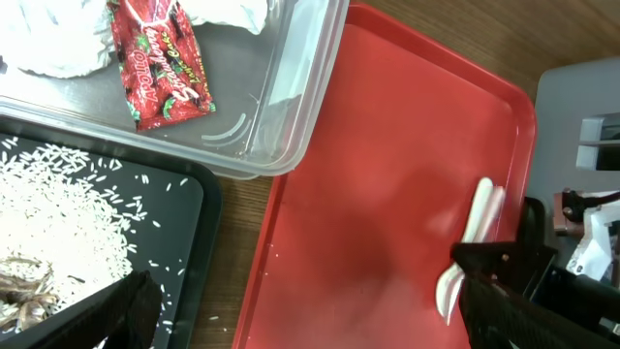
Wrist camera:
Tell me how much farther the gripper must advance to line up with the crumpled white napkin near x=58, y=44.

135mm.

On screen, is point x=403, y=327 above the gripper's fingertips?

No.

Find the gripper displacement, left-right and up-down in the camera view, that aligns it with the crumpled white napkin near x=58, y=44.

153mm left, 61mm up.

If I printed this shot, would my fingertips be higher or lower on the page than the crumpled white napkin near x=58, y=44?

Lower.

